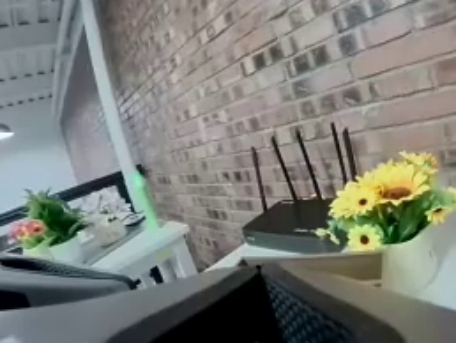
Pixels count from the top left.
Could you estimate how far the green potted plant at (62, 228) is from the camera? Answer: around 67.7 centimetres
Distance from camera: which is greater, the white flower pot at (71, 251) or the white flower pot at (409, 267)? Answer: the white flower pot at (71, 251)
